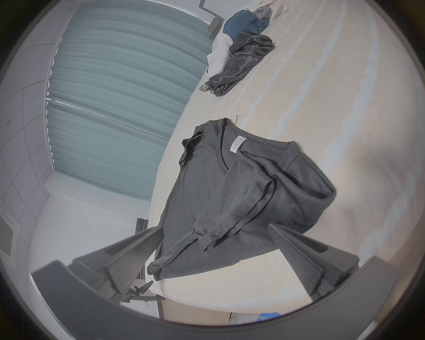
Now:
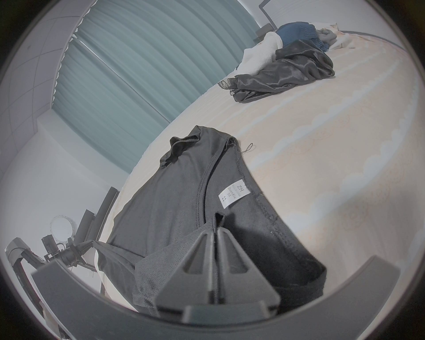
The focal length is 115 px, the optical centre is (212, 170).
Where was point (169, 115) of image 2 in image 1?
[165, 134]
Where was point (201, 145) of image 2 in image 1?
[207, 135]
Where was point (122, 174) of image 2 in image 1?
[142, 202]
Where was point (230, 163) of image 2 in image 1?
[229, 132]
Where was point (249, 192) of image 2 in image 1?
[245, 138]
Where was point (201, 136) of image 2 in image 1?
[203, 130]
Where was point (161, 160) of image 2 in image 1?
[180, 162]
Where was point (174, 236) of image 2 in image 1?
[213, 191]
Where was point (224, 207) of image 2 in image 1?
[235, 152]
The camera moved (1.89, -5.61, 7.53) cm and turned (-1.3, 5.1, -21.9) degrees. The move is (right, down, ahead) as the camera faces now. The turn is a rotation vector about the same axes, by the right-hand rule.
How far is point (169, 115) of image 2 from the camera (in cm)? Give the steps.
Same point in image 1: (165, 134)
Lens distortion: too large to triangulate
Estimated depth ≈ 147.1 cm
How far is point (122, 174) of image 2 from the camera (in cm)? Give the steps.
Same point in image 1: (142, 202)
Lens distortion: too large to triangulate
Estimated depth ≈ 206.6 cm
